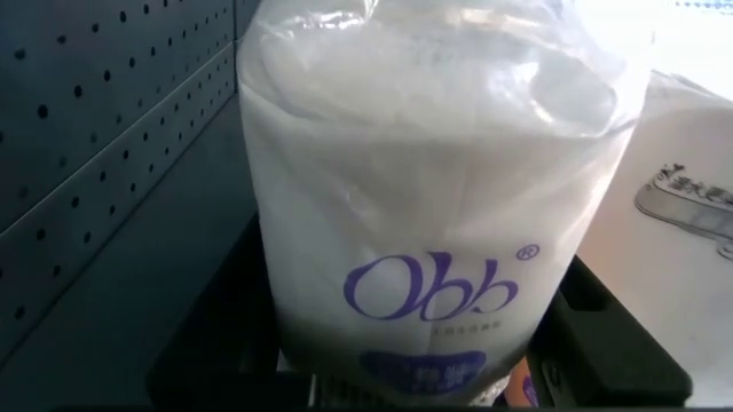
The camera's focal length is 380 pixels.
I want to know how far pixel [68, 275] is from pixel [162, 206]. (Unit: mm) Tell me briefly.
Estimated: 75 mm.
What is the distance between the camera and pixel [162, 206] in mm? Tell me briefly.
About 275 mm.
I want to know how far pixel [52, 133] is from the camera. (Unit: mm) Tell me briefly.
I'd say 196 mm.
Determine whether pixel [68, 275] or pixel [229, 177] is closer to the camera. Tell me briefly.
The closer one is pixel [68, 275].
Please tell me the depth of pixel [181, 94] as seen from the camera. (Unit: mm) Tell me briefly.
Pixel [181, 94] sits about 322 mm away.
